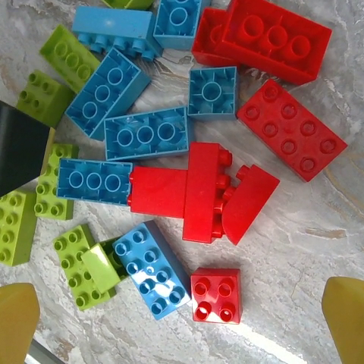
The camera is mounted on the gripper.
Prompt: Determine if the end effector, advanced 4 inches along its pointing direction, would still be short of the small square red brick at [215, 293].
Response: Nope.

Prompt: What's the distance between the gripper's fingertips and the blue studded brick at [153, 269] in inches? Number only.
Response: 4.7

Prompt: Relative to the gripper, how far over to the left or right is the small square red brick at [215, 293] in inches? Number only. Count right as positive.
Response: 1.0

